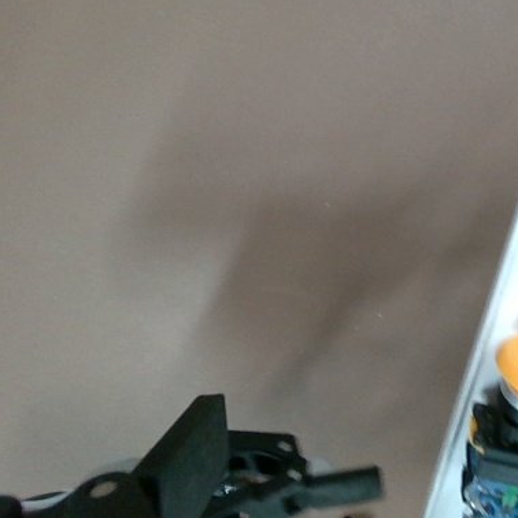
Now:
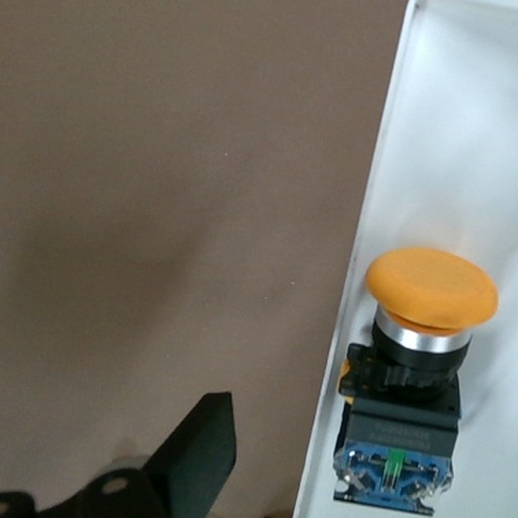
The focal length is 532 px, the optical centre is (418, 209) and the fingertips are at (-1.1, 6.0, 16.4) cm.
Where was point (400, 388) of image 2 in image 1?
out of view
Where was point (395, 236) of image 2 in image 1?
[513, 324]
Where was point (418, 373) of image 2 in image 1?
out of view
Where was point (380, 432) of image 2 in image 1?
[503, 474]
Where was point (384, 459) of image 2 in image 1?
[503, 493]
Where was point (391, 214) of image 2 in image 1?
[511, 308]
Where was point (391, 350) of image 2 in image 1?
[512, 414]
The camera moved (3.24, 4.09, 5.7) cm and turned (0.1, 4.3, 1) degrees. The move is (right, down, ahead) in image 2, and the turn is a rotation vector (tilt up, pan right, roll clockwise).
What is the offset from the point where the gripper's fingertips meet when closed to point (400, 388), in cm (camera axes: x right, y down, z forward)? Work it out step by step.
Same point in image 1: out of view, so can't triangulate
Estimated depth: about 15.4 cm
Right of the camera = (x - centre x) * depth / focal length = (400 - 418) * 15.4 / 532 = -0.5 cm
Down from the camera = (y - centre y) * depth / focal length = (388 - 209) * 15.4 / 532 = 5.2 cm
From the fingertips = (right, down, depth) - fingertips = (-0.5, 5.2, 15.4) - (-1.1, 6.0, 16.4) = (0.6, -0.8, -1.0) cm
Between the fingers? yes
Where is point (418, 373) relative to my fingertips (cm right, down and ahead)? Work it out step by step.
Same point in image 1: out of view, so can't triangulate
Estimated depth: about 15.3 cm
Right of the camera = (x - centre x) * depth / focal length = (418 - 418) * 15.3 / 532 = 0.0 cm
Down from the camera = (y - centre y) * depth / focal length = (373 - 209) * 15.3 / 532 = 4.7 cm
From the fingertips = (right, down, depth) - fingertips = (0.0, 4.7, 15.3) - (-1.1, 6.0, 16.4) = (1.1, -1.3, -1.1) cm
Between the fingers? maybe
